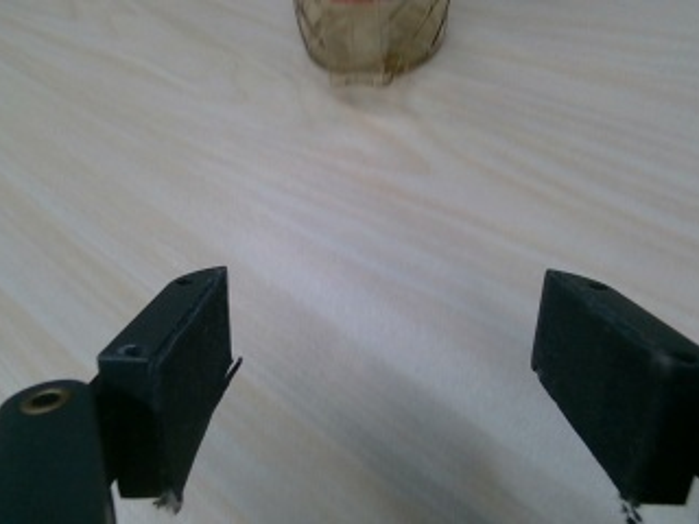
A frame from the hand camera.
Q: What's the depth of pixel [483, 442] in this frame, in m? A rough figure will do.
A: About 0.13 meters.
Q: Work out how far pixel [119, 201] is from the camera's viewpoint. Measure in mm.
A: Approximately 190 millimeters.
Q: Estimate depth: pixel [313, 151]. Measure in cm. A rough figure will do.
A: Roughly 20 centimeters from the viewpoint.
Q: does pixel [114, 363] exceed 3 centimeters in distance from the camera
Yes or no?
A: yes
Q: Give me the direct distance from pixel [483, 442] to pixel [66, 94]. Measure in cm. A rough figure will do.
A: Roughly 25 centimeters in a straight line.
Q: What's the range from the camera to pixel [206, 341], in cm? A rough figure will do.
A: Pixel [206, 341] sits about 8 centimeters away.
